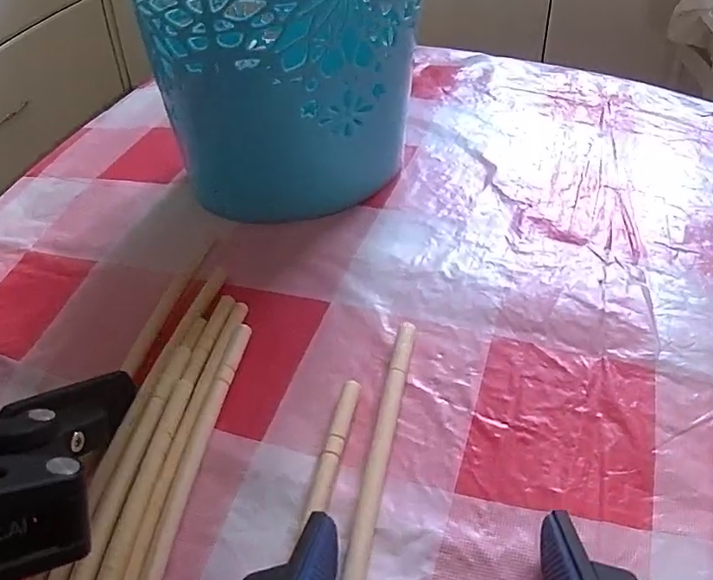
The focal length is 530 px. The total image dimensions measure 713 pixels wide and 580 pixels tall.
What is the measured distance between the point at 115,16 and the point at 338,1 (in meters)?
1.455

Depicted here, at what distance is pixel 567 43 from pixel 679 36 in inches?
10.40

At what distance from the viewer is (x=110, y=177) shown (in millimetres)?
268

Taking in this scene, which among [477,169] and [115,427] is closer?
[115,427]

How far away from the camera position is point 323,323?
0.580 feet

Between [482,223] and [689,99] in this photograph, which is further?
[689,99]

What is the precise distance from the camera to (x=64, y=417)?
4.78 inches

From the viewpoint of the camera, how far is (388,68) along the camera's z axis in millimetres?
190

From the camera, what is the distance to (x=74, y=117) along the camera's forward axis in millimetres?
1264

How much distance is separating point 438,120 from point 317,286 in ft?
0.456

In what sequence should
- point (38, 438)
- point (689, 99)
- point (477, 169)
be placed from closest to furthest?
point (38, 438), point (477, 169), point (689, 99)

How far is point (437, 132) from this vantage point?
0.881ft

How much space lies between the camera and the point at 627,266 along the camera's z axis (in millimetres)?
186

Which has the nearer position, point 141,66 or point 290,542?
point 290,542

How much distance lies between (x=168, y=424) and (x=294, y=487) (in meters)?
0.045

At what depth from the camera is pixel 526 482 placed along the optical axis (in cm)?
12.9

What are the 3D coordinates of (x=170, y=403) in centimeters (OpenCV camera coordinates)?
(-5.8, 3.2, 15.4)

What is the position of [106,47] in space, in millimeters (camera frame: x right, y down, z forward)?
(-718, -709, 1273)

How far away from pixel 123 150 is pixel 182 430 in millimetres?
207

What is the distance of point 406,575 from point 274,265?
0.124m

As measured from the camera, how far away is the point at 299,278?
194mm

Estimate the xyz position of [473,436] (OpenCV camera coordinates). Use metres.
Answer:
(0.032, 0.041, 0.141)

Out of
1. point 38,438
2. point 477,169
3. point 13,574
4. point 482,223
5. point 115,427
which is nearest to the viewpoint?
point 13,574
